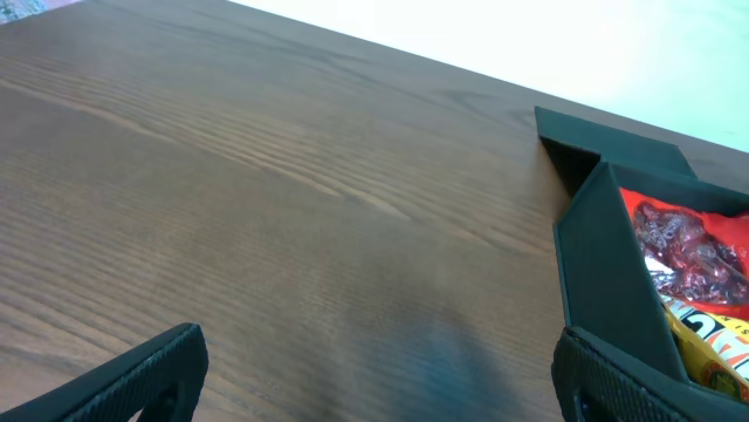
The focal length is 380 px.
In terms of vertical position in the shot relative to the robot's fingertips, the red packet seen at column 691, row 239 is further up.
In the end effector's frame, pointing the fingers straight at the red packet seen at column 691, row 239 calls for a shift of 0.23 metres right and 0.07 metres down.
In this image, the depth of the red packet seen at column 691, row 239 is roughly 0.27 metres.
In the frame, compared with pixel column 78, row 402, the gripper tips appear higher.
